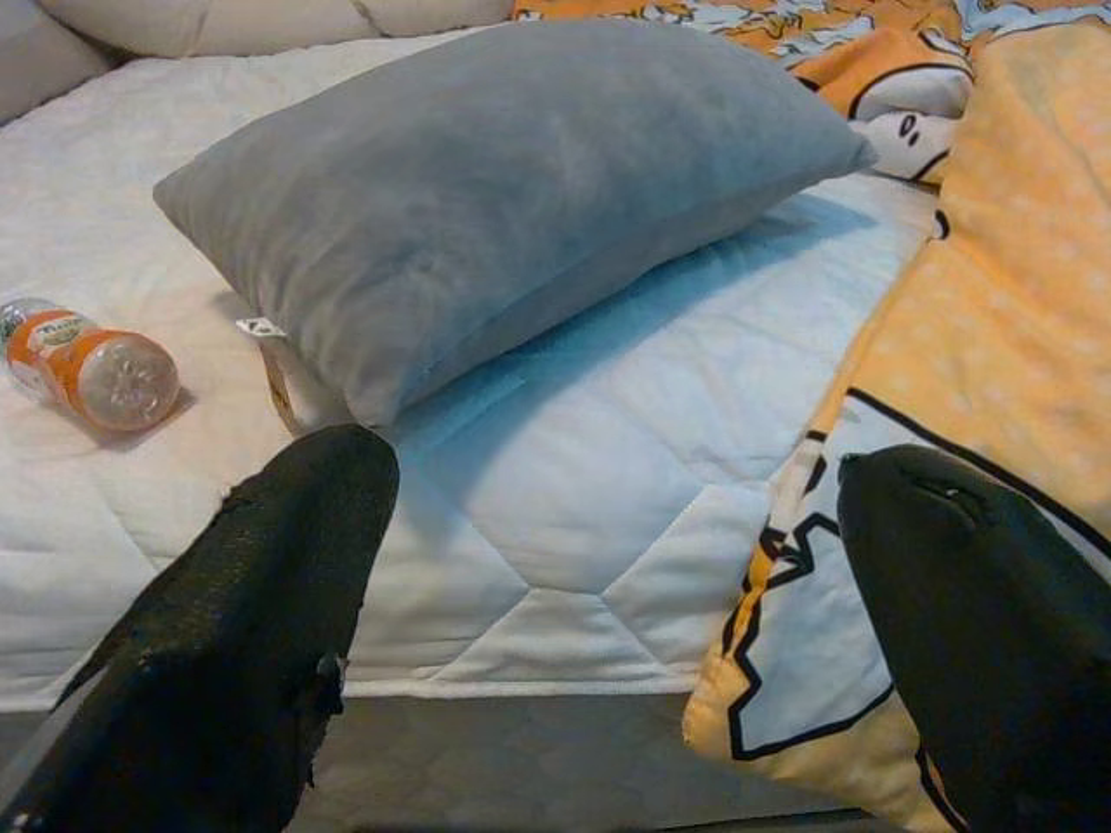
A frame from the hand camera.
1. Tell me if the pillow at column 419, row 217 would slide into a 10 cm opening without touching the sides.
no
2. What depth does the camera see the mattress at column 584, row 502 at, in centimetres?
36.8 cm
